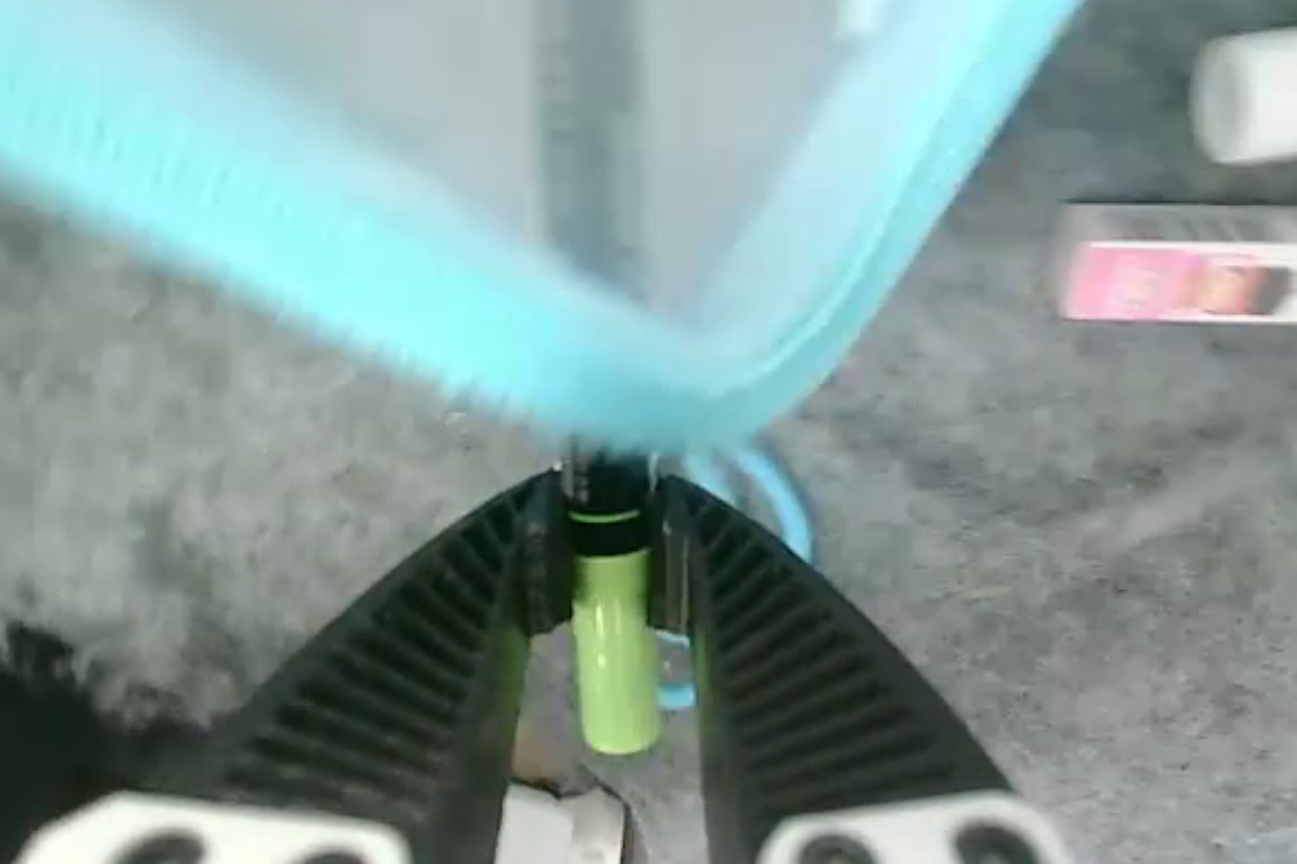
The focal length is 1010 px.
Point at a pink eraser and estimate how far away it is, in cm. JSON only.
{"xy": [1211, 271], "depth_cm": 17.4}
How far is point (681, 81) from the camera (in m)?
0.155
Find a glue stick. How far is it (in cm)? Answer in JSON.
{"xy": [1289, 85], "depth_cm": 15.6}
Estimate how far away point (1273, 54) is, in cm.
15.8
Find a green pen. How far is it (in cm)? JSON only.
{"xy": [608, 650], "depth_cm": 13.4}
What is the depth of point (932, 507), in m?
0.220
